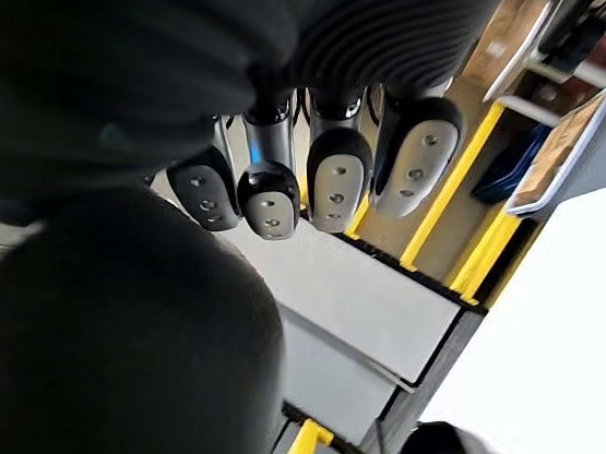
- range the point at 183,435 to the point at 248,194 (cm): 6
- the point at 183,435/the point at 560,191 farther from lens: point at 560,191
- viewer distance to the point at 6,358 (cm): 5
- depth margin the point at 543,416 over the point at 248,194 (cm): 6
